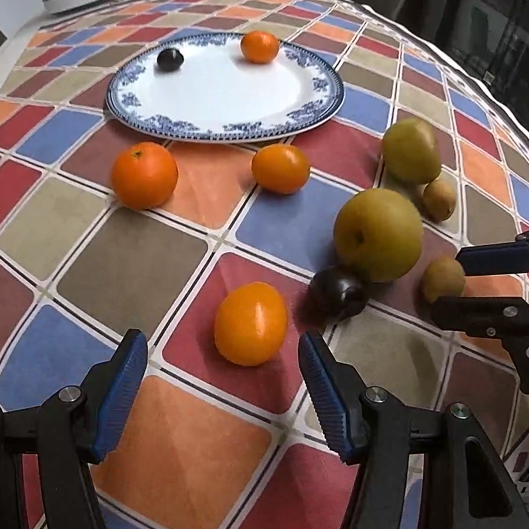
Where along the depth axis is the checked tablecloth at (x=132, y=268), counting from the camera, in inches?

6.4 inches

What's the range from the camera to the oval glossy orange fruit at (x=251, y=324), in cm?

12.1 centimetres

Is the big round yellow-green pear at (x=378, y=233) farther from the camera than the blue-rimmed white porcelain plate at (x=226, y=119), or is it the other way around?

the blue-rimmed white porcelain plate

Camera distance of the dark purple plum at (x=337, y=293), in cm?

12.9 centimetres

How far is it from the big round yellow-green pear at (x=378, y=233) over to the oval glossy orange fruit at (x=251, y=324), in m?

0.070 metres

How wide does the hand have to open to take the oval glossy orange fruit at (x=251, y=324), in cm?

3.1 centimetres

